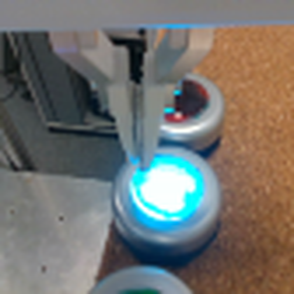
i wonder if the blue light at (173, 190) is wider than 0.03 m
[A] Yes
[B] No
[A]
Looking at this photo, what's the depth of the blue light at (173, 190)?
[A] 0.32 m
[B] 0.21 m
[B]
